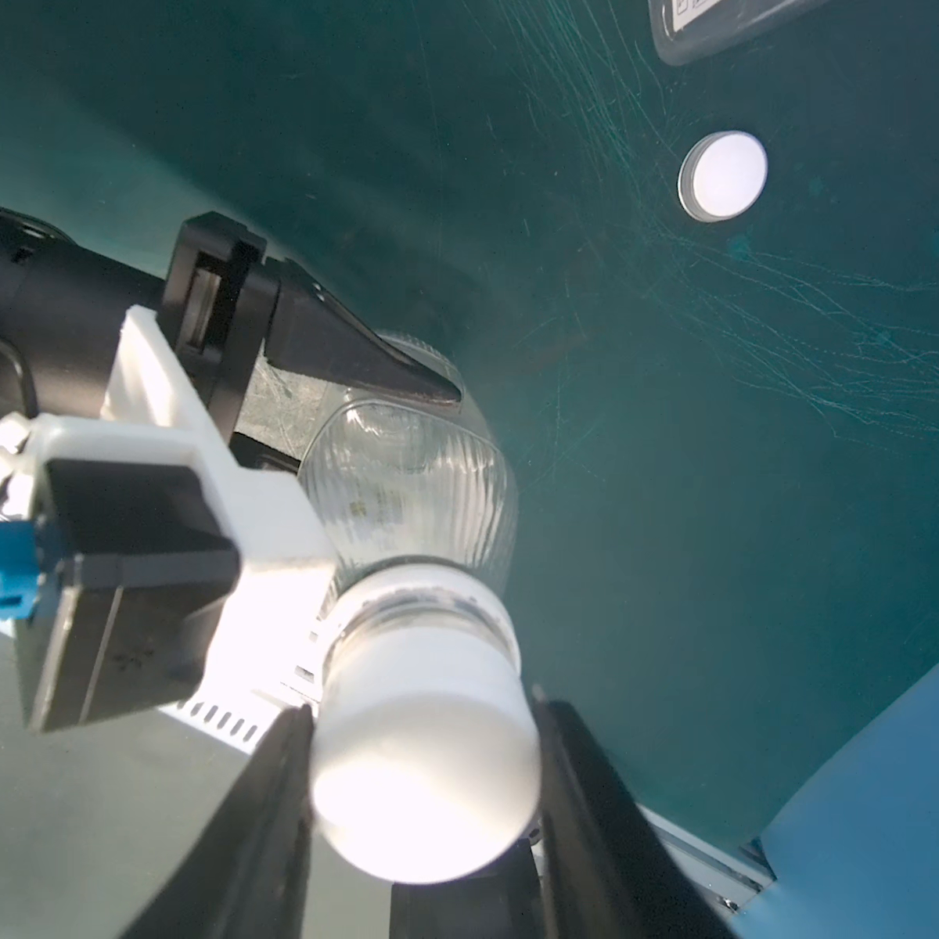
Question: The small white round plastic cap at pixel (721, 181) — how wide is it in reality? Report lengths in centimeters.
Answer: 4.4cm

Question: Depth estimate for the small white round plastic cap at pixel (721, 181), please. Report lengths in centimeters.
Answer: 27.5cm

